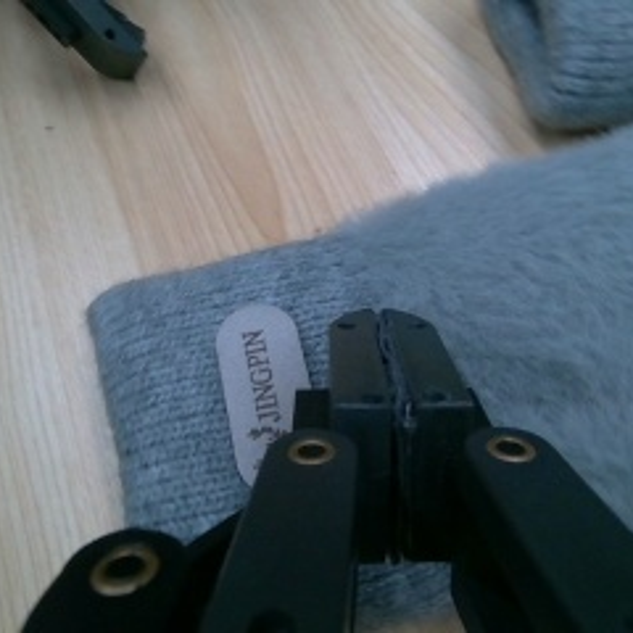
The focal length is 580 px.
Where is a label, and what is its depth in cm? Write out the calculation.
Pixel: (259, 391)
Edge pixels: (226, 398), (309, 383)
Span in the image = √((309 − 226)² + (398 − 383)²) = 84 px
Actual span ≈ 1.7 cm
Distance = focal length × actual span / span in the image = 580 × 1.7 / 84 = 11.7 cm
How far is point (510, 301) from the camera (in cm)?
12.2
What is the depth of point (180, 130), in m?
0.180
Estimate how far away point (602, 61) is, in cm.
14.4
